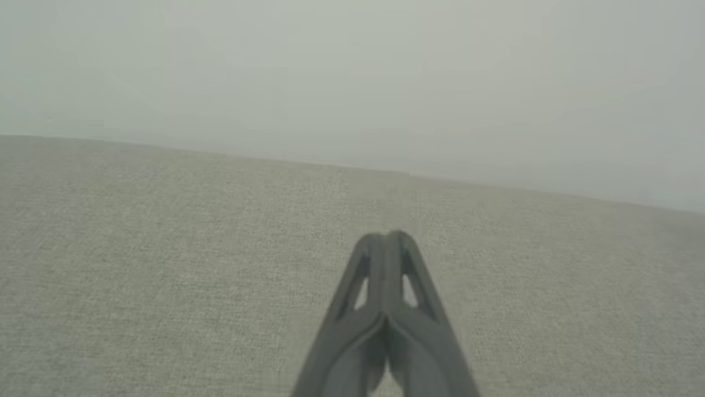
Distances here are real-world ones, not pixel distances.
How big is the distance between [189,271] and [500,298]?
19.8cm

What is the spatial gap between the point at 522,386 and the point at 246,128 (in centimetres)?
51.0

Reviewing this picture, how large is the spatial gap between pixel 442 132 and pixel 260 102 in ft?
0.800

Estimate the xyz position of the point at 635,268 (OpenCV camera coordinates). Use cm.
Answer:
(22.7, 5.6, 34.9)

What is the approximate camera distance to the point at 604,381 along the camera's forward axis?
247mm

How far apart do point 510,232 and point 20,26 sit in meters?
0.624

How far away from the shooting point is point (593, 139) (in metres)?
0.634

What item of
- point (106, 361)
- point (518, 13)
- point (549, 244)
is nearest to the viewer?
point (106, 361)

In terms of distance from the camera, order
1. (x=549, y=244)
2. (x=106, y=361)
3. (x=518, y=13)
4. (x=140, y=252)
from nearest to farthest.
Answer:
(x=106, y=361)
(x=140, y=252)
(x=549, y=244)
(x=518, y=13)

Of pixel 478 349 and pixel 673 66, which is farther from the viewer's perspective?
pixel 673 66

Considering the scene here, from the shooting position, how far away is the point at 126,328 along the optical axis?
254mm

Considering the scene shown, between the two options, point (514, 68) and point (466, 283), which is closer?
point (466, 283)

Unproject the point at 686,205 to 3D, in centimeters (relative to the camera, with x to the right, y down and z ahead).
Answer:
(52.5, 1.0, 67.7)

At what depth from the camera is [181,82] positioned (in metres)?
0.626

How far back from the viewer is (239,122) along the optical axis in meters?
0.647

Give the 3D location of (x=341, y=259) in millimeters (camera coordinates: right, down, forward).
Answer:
(-7, 41, 322)

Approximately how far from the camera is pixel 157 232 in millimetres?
331

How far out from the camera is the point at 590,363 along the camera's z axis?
0.257 metres

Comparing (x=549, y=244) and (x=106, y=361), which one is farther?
(x=549, y=244)

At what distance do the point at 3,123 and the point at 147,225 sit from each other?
47.9 centimetres

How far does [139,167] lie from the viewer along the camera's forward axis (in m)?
0.424

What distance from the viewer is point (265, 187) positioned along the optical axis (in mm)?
408

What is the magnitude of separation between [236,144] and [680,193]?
66.9 centimetres
